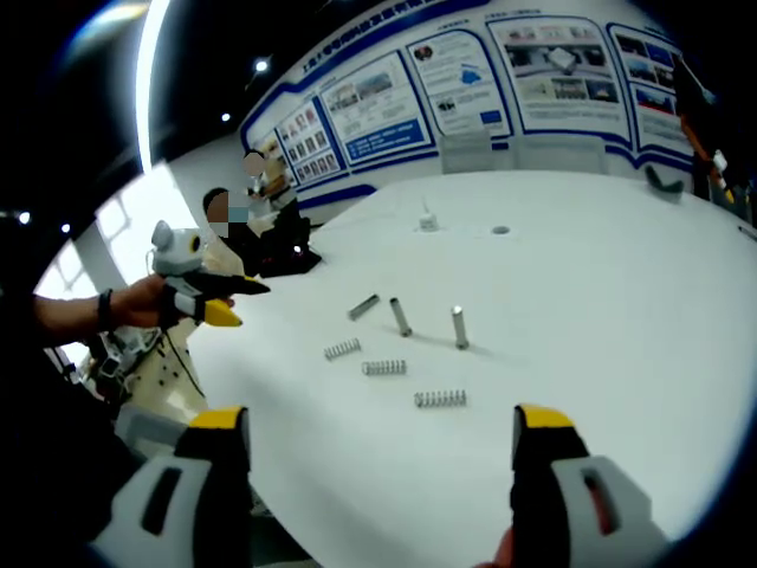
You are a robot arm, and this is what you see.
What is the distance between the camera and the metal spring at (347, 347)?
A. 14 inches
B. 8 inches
A. 14 inches

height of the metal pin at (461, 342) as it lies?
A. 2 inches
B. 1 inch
A. 2 inches

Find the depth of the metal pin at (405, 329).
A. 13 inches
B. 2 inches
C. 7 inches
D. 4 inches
A. 13 inches

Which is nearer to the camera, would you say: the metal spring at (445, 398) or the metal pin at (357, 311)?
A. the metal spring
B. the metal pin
A. the metal spring

